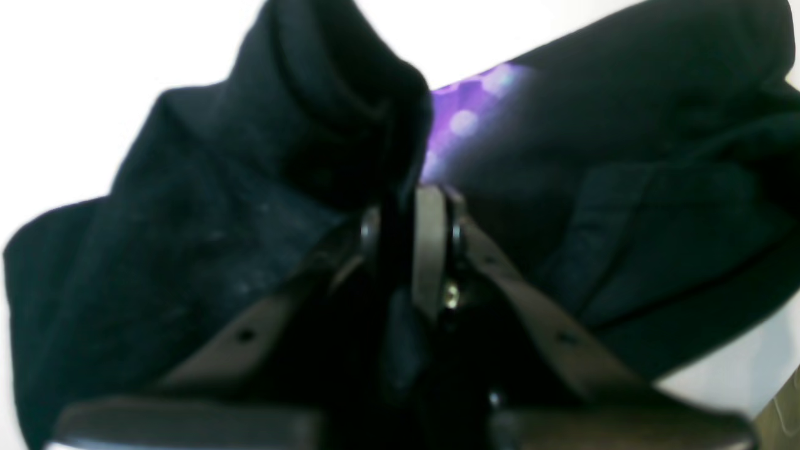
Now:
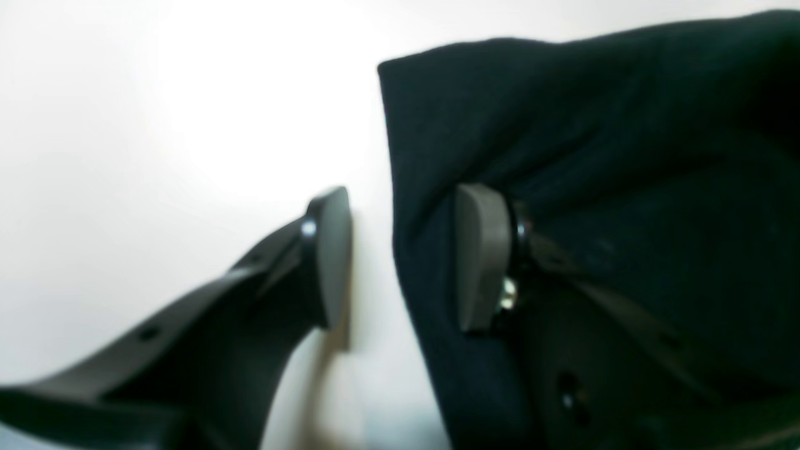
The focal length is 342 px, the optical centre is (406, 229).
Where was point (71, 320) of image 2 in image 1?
out of view
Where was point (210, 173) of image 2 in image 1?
out of view
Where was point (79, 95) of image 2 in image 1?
out of view
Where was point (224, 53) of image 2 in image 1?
out of view
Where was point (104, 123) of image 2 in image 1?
out of view
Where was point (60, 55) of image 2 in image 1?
out of view
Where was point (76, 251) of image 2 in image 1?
out of view
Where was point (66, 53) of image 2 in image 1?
out of view
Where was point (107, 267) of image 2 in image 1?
out of view
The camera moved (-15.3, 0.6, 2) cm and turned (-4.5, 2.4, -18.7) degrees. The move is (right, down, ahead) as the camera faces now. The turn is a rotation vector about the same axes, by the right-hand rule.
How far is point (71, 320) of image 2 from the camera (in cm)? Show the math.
Match in image 1: out of view, so can't triangulate
Depth ≈ 10.9 cm
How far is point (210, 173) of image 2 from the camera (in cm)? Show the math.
Match in image 1: out of view, so can't triangulate
Depth ≈ 11.7 cm
